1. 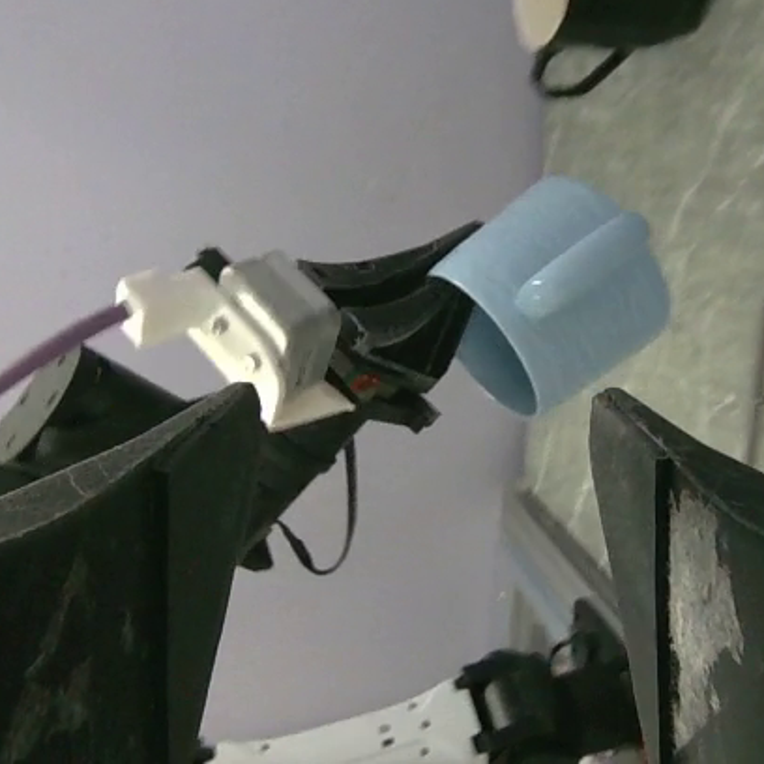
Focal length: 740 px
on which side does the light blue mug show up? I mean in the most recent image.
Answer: right
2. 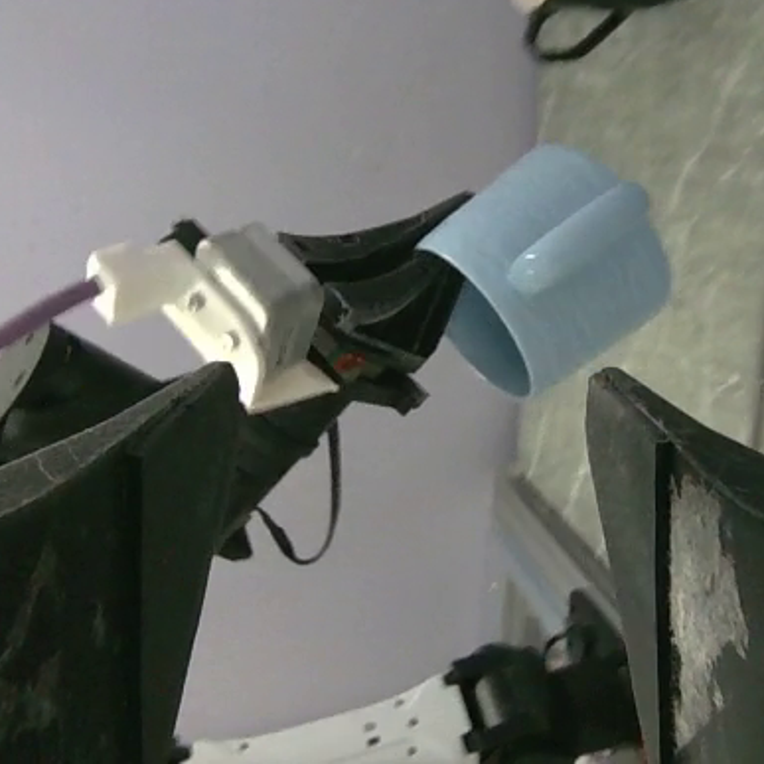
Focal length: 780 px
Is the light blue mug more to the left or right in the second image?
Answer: right
